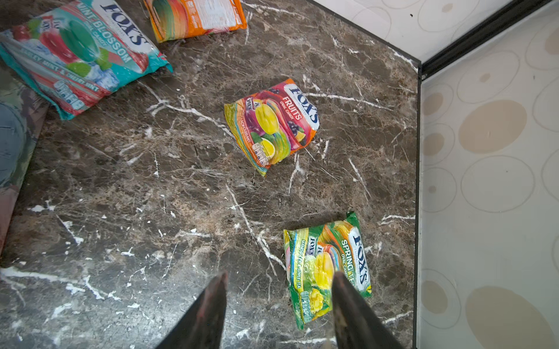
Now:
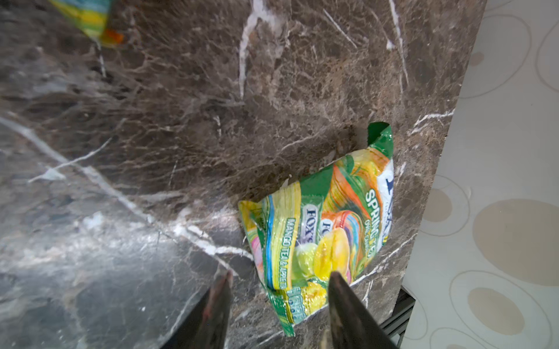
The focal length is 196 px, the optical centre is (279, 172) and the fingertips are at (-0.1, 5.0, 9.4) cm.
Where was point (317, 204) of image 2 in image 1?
[315, 237]
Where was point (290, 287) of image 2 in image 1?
[302, 288]
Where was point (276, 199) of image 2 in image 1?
[298, 231]
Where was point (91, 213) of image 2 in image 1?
[237, 222]
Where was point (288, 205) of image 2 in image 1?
[302, 234]
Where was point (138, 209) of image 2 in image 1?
[249, 225]
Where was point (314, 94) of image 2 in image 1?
[317, 195]
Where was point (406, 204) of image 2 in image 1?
[391, 276]
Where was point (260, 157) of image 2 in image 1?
[293, 217]
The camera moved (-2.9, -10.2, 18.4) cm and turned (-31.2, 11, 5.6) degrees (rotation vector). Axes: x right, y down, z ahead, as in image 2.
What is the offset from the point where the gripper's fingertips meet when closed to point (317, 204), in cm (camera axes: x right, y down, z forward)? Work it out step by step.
Match in image 1: (315, 237)
Lens distortion: small, but non-square pixels can throw off triangulation
Estimated depth ≈ 13.1 cm
Right of the camera ≈ 2.6 cm
Down from the camera ≈ 2.0 cm
From the fingertips = (right, down, depth) − fingertips = (2.6, 2.0, 13.1) − (-0.1, 5.0, 9.4) = (2.7, -3.0, 3.7) cm
Between the fingers? no
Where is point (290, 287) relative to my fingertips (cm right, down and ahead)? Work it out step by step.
Match in image 1: (302, 288)
Lens distortion: small
Without the rotation = (302, 288) rotated by (31.2, -11, -5.6) degrees = (268, 169)
Parallax in y = 169 − 287 = -118 px
Pixels from centre = 169 − 172 = -3 px
Depth = (focal length × move down − pixels from centre × move ahead) ÷ parallax = (196 × (-10.2) − (-3) × 18.4) ÷ (-118) = (-1999.2 − (-55.2)) ÷ (-118) = -1944 ÷ (-118) = 16.5 cm
Right of the camera ≈ 0.9 cm
Down from the camera ≈ 9.1 cm
From the fingertips = (right, down, depth) − fingertips = (0.9, 9.1, 16.5) − (-0.1, 5.0, 9.4) = (1.0, 4.1, 7.1) cm
Between the fingers? no
